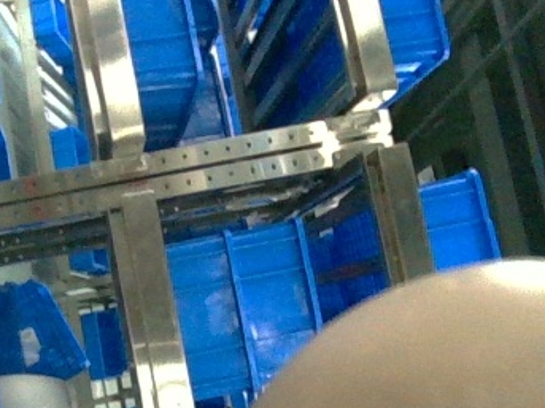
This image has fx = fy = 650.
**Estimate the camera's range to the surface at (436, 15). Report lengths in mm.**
About 1549 millimeters from the camera.

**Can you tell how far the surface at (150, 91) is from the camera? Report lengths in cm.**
I'd say 146.0 centimeters.

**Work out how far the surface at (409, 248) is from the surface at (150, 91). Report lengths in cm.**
Around 67.5 centimeters.

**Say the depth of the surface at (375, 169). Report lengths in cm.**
148.3 centimeters, roughly.

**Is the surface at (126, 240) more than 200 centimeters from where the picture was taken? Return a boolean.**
False

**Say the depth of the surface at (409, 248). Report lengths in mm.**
That's 1434 millimeters.

